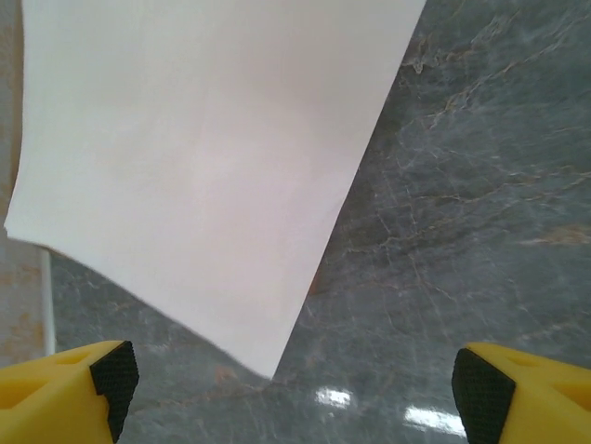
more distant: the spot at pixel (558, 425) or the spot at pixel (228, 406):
the spot at pixel (228, 406)
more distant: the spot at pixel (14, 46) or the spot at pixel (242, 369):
the spot at pixel (14, 46)
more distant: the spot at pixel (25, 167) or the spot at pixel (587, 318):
the spot at pixel (25, 167)
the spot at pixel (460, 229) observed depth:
211 mm
